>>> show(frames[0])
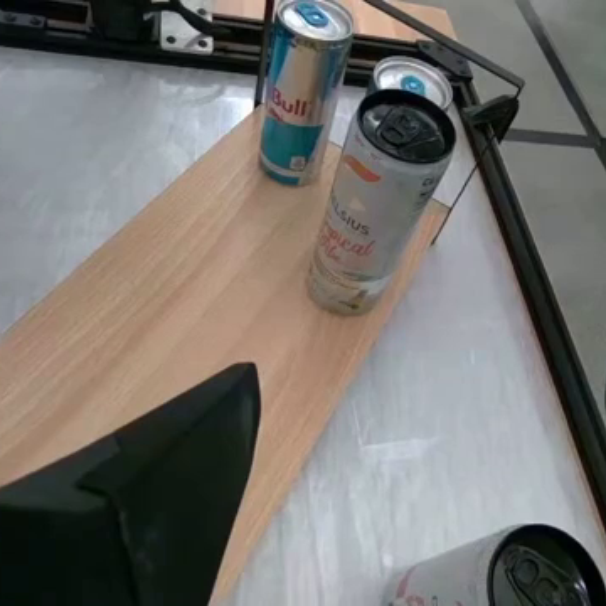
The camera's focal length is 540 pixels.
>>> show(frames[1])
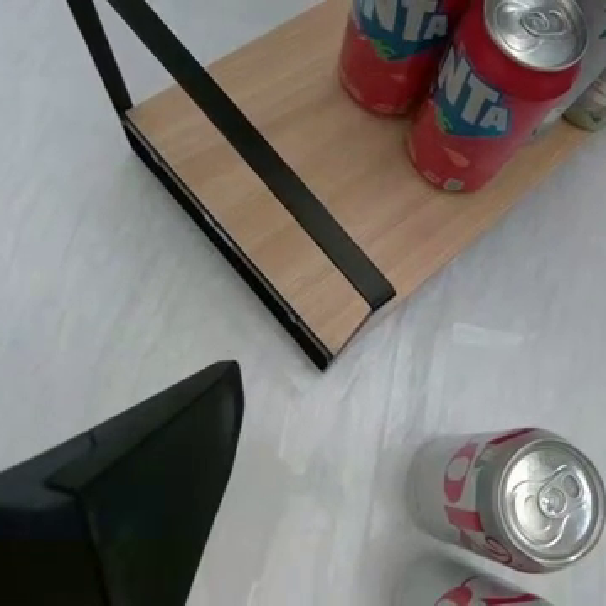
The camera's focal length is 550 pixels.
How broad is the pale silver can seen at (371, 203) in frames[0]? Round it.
My estimate is 5 cm.
